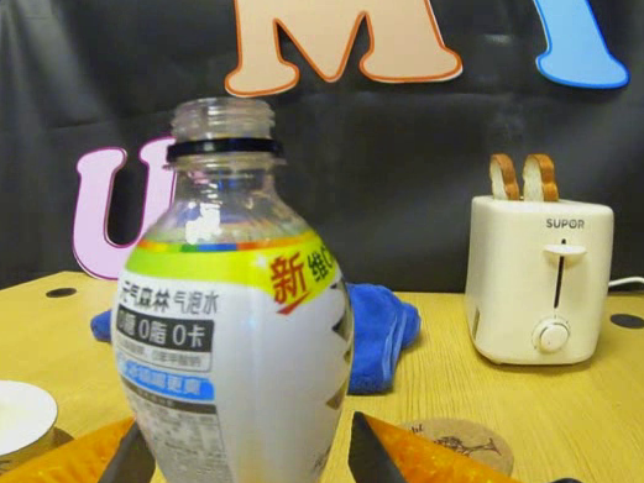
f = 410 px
Comparing the spot at <423, 361> and the spot at <141, 467>, the smaller distance from the camera belongs to the spot at <141, 467>.
Comparing the spot at <540, 226> and the spot at <267, 479>, the smaller distance from the camera belongs to the spot at <267, 479>.
Comparing the spot at <574, 315> and the spot at <162, 54>, the smaller distance from the camera belongs to the spot at <574, 315>.
The distance between the lens and the spot at <1, 352> is 13.6 inches.
